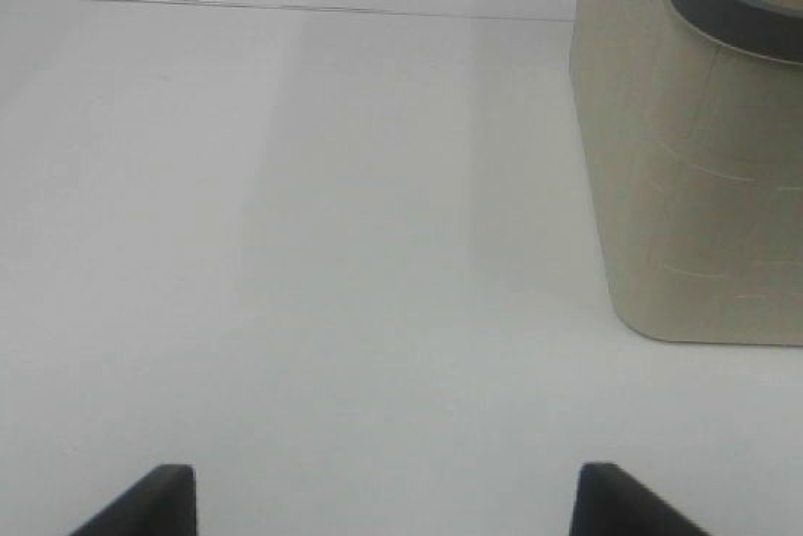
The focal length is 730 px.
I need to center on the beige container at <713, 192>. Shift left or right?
The lateral correction needed for the beige container at <713, 192> is to the right.

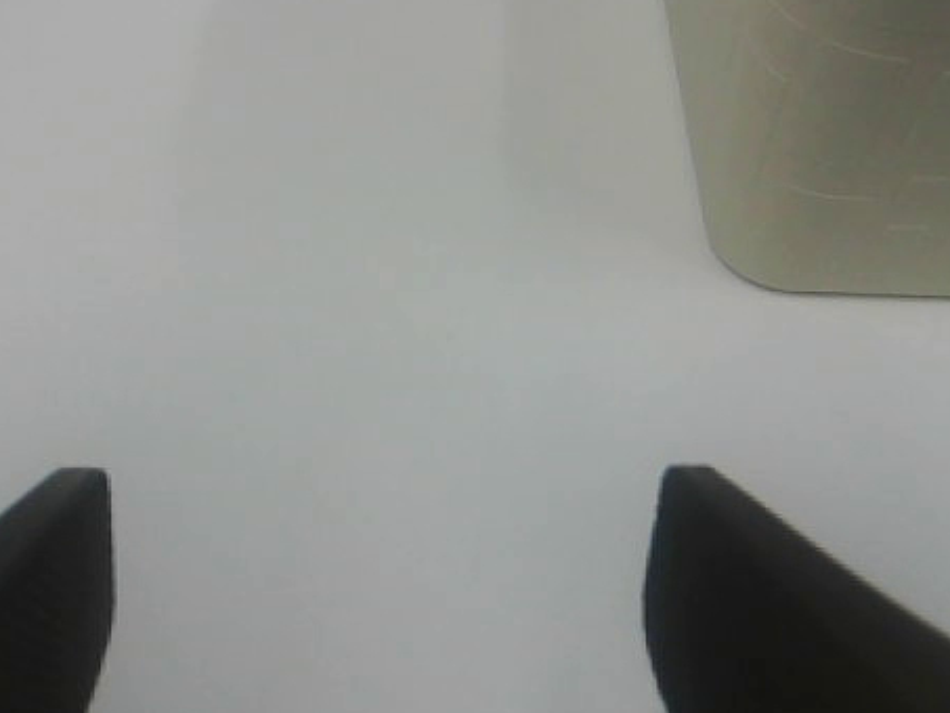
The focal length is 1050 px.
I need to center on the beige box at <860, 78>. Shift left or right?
The lateral correction needed for the beige box at <860, 78> is to the right.

